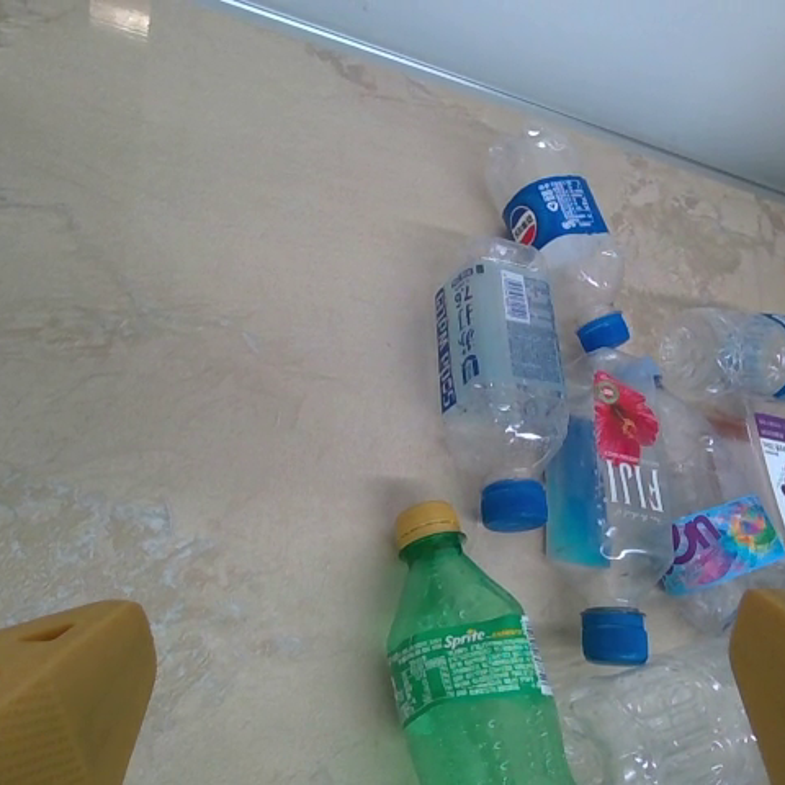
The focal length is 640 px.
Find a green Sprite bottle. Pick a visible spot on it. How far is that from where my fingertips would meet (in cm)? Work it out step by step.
Where the fingertips would meet: pixel (435, 621), depth: about 9.4 cm
Green Sprite bottle: pixel (478, 679), depth: about 24.0 cm
Ahead = object depth - fingertip depth = 24.0 - 9.4 = 14.6 cm
Right of the fingertips: about 1.7 cm
Down from the fingertips: about 7.6 cm
Distance = sqrt(ahead^2 + right^2 + down^2) = sqrt(14.6^2 + 1.7^2 + 7.6^2) = 16.5 cm
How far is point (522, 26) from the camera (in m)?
0.58
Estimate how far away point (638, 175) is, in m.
0.56
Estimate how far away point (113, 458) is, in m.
0.27
